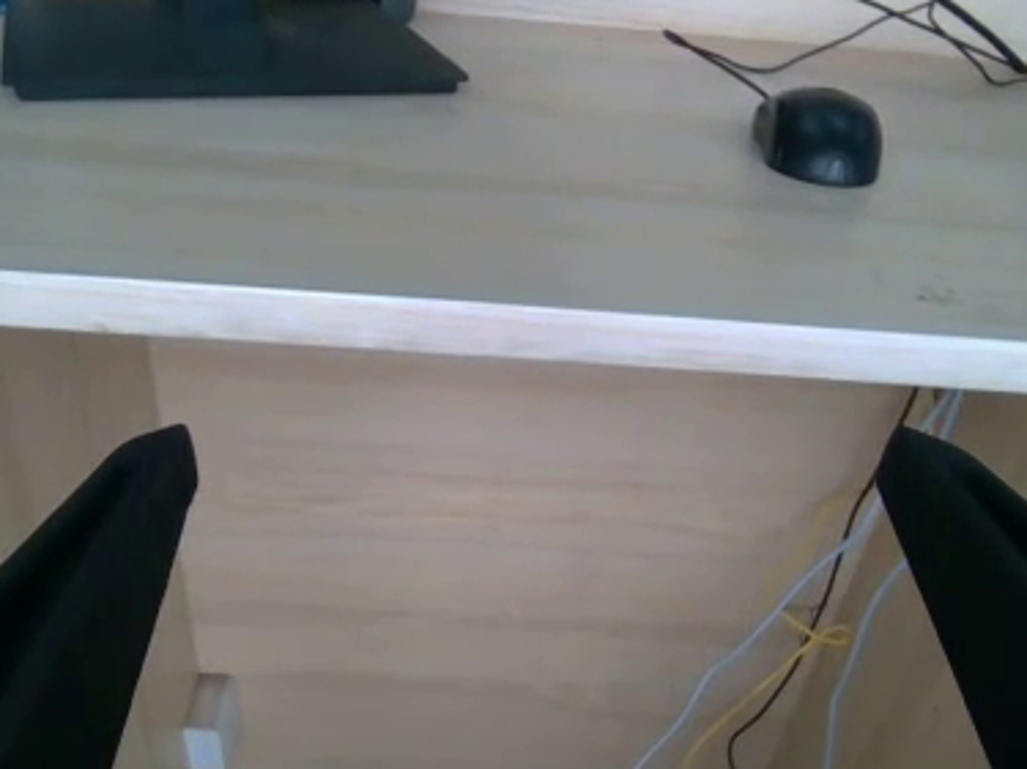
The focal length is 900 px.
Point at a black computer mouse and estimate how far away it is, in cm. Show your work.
Location: (817, 127)
Edge pixels: (754, 136), (880, 136)
Apparent span = 880 - 754 = 126 px
Real span ≈ 5.6 cm
Distance from the camera = focal length * real span / apparent span = 900 * 5.6 / 126 = 40.0 cm
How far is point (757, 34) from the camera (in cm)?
66.1
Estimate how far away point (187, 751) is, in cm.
104.7
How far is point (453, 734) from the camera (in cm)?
118.2
